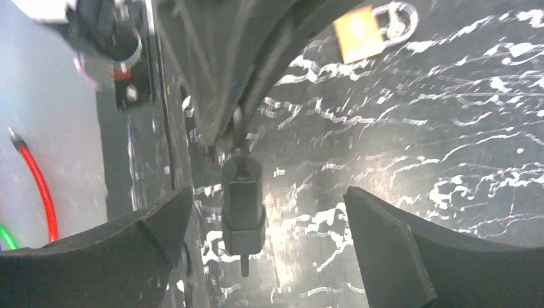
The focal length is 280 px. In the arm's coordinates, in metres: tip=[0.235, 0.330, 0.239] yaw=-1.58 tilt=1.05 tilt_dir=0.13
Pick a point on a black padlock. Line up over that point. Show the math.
Black padlock: pixel (242, 202)
Where the gripper would land: (309, 197)
Gap right in the image ≈ -0.017 m
Gap up in the image ≈ -0.005 m
Image right, in the arm's axes = (cos(yaw), sin(yaw)) = (cos(-1.58), sin(-1.58)) = (-0.009, -1.000)
Image up, in the arm's axes = (-sin(yaw), cos(yaw)) = (1.000, -0.009)
Move = gap right × image right + gap up × image up = -0.017 × (-0.009, -1.000) + (-0.005) × (1.000, -0.009) = (-0.005, 0.017) m
Goal = tip + move = (0.235, 0.330) + (-0.005, 0.017) = (0.230, 0.347) m
Distance to move = √((-0.005)² + 0.017²) = 0.018 m
Lined up before the move (within 0.02 m)? 0.018 < 0.02, so yes
